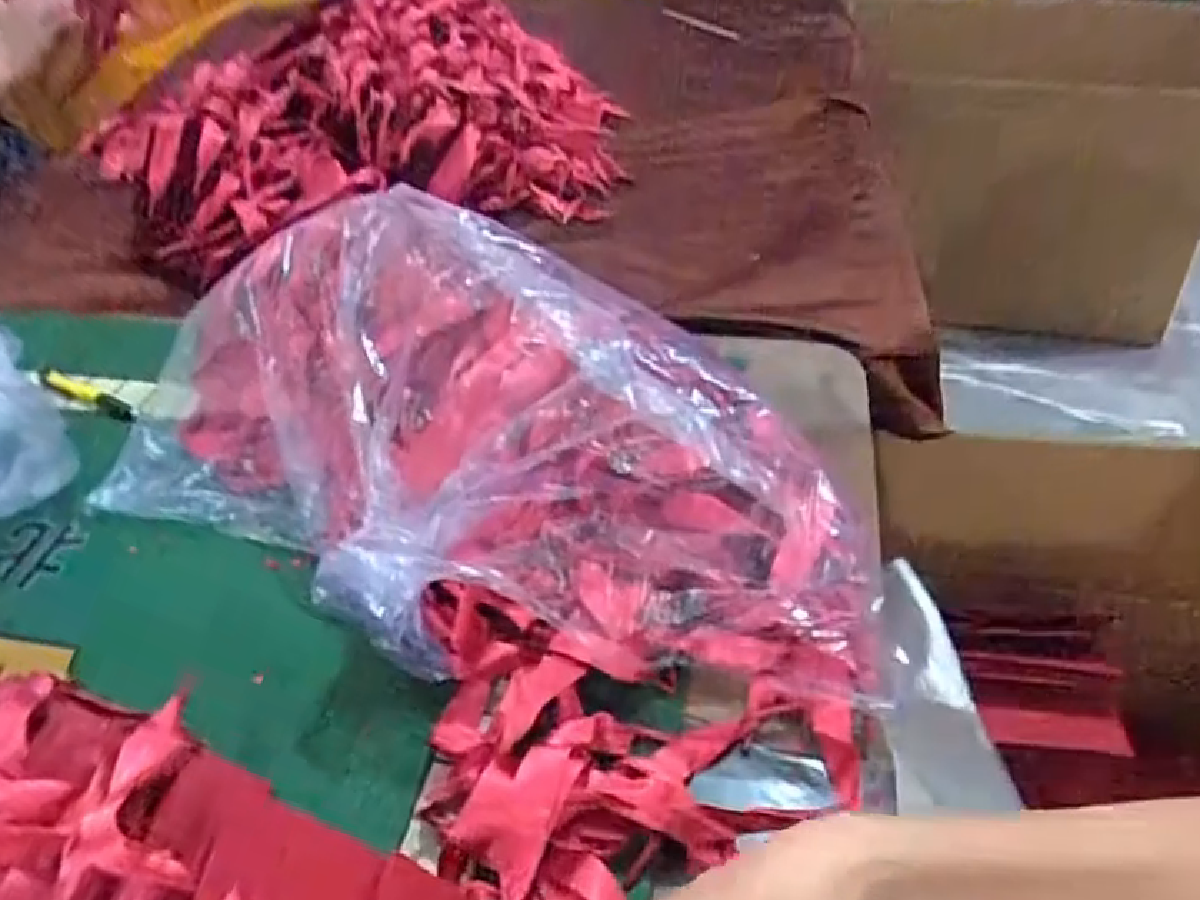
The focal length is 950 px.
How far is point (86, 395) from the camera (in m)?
0.73
